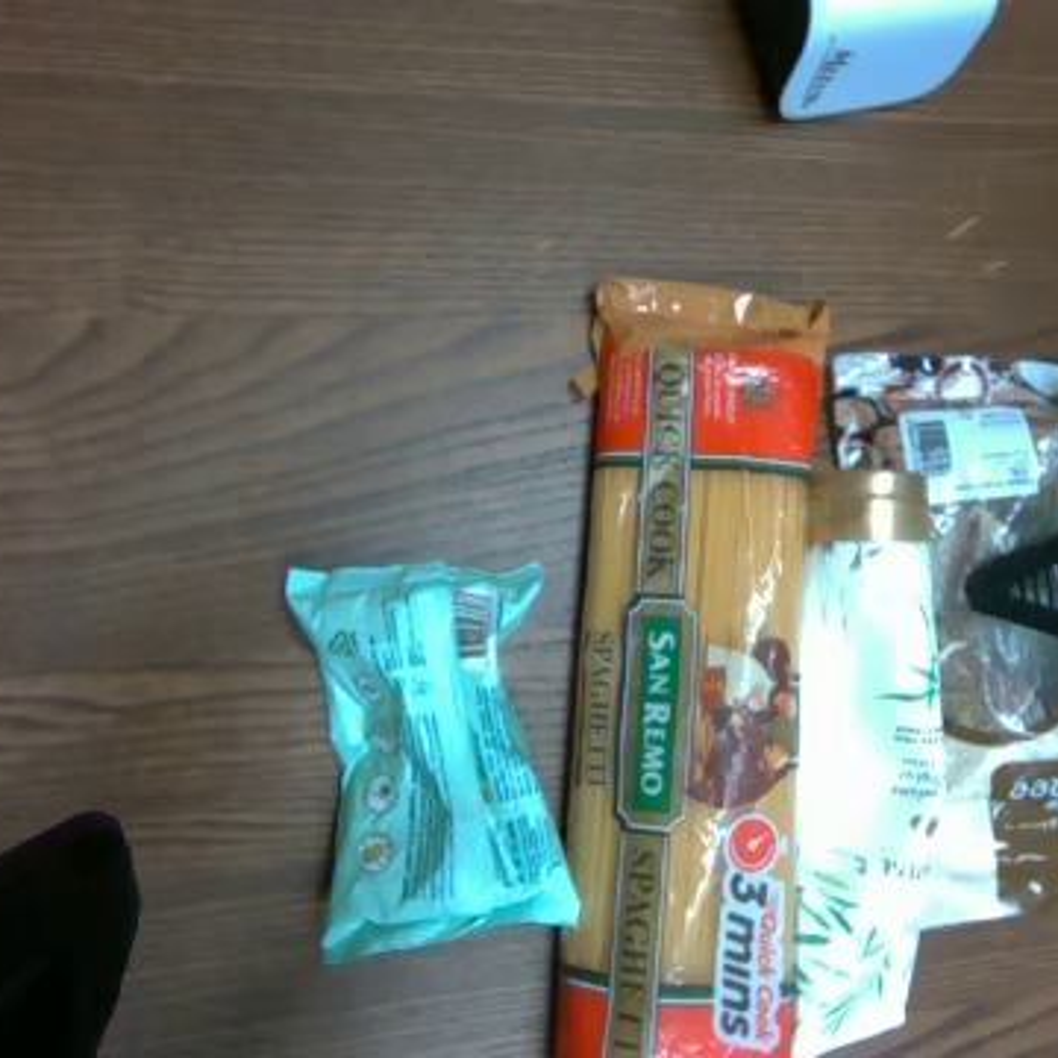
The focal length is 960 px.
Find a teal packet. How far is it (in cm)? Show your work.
Pixel: (448, 847)
Endpoints: (413, 567), (452, 935)
Size in the image = √((452 − 413)² + (935 − 567)²) = 370 px
Actual size ≈ 12.3 cm
Distance from the camera = focal length × actual size / size in the image = 960 × 12.3 / 370 = 31.9 cm
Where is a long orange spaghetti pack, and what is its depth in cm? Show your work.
Pixel: (683, 759)
Endpoints: (581, 667), (796, 678)
Size in the image = √((796 − 581)² + (678 − 667)²) = 215 px
Actual size ≈ 7.6 cm
Distance from the camera = focal length × actual size / size in the image = 960 × 7.6 / 215 = 33.9 cm
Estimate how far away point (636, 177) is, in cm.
39.2
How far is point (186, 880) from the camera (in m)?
0.315
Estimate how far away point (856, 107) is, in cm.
41.6
